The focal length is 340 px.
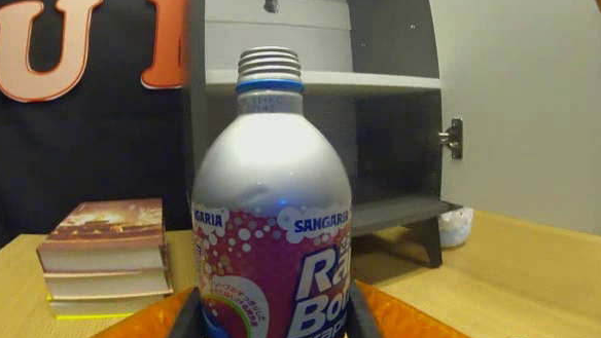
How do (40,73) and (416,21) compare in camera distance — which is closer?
(416,21)

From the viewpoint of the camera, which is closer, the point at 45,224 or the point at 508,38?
the point at 508,38

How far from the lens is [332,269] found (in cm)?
10.4

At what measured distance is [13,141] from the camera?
58.3cm

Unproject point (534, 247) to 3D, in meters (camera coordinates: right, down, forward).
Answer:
(0.442, 0.176, 0.490)

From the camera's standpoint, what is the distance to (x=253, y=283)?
95 millimetres

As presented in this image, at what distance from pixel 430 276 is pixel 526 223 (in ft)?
1.121

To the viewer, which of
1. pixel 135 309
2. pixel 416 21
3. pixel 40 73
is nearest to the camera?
pixel 135 309

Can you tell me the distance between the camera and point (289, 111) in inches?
4.22

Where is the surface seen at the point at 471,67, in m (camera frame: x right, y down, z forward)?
(0.232, -0.147, 0.378)

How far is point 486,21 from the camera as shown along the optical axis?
33.7cm

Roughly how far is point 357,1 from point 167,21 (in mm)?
454

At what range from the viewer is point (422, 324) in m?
0.100

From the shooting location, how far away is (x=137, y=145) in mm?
701

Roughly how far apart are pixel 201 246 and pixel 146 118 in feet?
2.288

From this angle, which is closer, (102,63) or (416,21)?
(416,21)

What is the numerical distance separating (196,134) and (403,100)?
35.7 centimetres

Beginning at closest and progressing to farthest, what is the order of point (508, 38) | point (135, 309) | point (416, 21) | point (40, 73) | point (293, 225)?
point (293, 225) < point (508, 38) < point (135, 309) < point (416, 21) < point (40, 73)

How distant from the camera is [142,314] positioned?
10.5 cm

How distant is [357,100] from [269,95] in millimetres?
577

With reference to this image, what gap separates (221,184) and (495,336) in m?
0.383

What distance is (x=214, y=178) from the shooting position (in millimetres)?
97

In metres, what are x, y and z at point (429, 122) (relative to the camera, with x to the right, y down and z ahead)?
(0.199, -0.077, 0.473)
